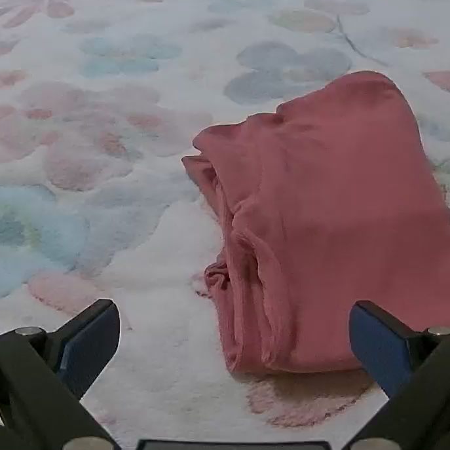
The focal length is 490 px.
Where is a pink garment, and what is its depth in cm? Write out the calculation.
Position in the image: (323, 193)
Endpoints: (217, 259), (445, 203)
Size in the image = sqrt((445 - 217)**2 + (259 - 203)**2) = 235 px
Physical size ~ 18.0 cm
Distance = focal length * physical size / size in the image = 490 * 18.0 / 235 = 37.5 cm
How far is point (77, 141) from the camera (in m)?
0.502
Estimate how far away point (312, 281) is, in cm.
32.0
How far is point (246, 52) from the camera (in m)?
0.657
